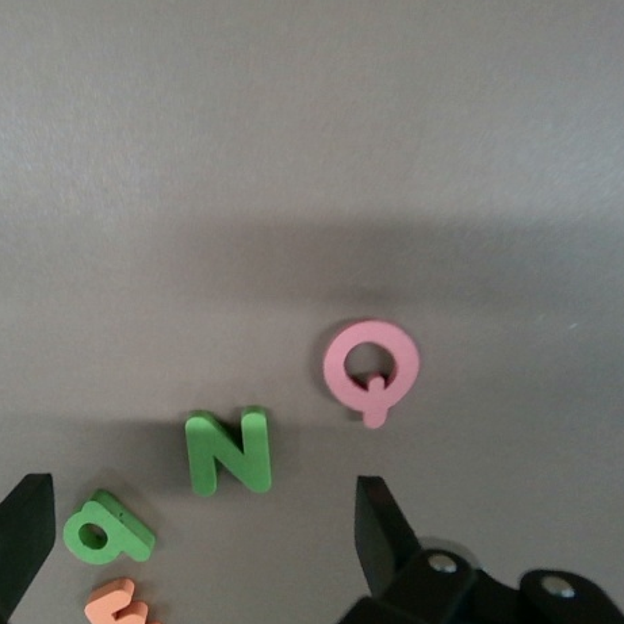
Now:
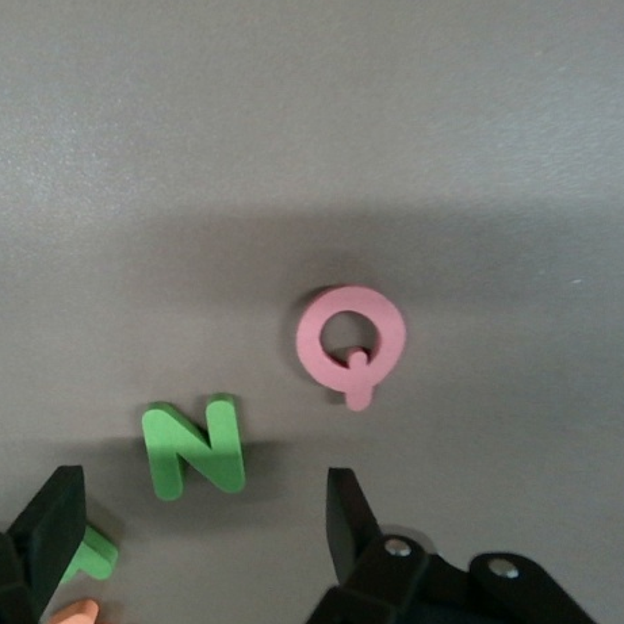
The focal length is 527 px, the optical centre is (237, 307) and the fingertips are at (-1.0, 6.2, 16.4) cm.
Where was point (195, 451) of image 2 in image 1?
[230, 455]
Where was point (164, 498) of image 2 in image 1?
[200, 495]
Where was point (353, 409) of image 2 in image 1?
[370, 427]
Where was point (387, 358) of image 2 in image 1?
[402, 384]
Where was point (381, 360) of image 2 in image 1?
[396, 386]
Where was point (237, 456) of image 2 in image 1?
[266, 461]
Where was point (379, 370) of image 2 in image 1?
[395, 394]
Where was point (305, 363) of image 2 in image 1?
[330, 385]
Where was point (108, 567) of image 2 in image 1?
[147, 551]
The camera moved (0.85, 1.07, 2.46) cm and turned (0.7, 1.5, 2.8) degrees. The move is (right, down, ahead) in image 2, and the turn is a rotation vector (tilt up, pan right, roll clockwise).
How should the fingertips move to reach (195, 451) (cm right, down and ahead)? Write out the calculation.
Match in image 1: (230, 455)
Lens distortion: small
Corrected for the turn = (230, 455) rotated by (-0.7, -1.5, -2.8) degrees = (224, 463)
Disparity in x = 224 - 195 = 29 px
Pixels from centre = 224 - 237 = -13 px
Depth = (focal length × move right - pixels from centre × move ahead) / disparity = (527 × 0.85 - (-13) × 2.46) / 29 = (447.95 - (-31.98)) / 29 = 479.93 / 29 = 16.5 cm
Right of the camera = (x - centre x) × depth / focal length = (195 - 237) × 16.5 / 527 = -1.3 cm
Down from the camera = (y - centre y) × depth / focal length = (451 - 307) × 16.5 / 527 = 4.5 cm
From the fingertips = (right, down, depth) - fingertips = (-1.3, 4.5, 16.5) - (-1.0, 6.2, 16.4) = (-0.3, -1.7, 0.1) cm
Between the fingers? maybe
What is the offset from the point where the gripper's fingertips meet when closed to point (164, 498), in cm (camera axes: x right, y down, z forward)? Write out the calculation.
Match in image 1: (200, 495)
Lens distortion: small
Corrected for the turn = (200, 495) rotated by (-0.7, -1.5, -2.8) degrees = (195, 505)
Disparity in x = 195 - 164 = 31 px
Pixels from centre = 195 - 237 = -42 px
Depth = (focal length × move right - pixels from centre × move ahead) / disparity = (527 × 0.85 - (-42) × 2.46) / 31 = (447.95 - (-103.32)) / 31 = 551.27 / 31 = 17.8 cm
Right of the camera = (x - centre x) × depth / focal length = (164 - 237) × 17.8 / 527 = -2.5 cm
Down from the camera = (y - centre y) × depth / focal length = (498 - 307) × 17.8 / 527 = 6.5 cm
From the fingertips = (right, down, depth) - fingertips = (-2.5, 6.5, 17.8) - (-1.0, 6.2, 16.4) = (-1.5, 0.3, 1.4) cm
Between the fingers? maybe
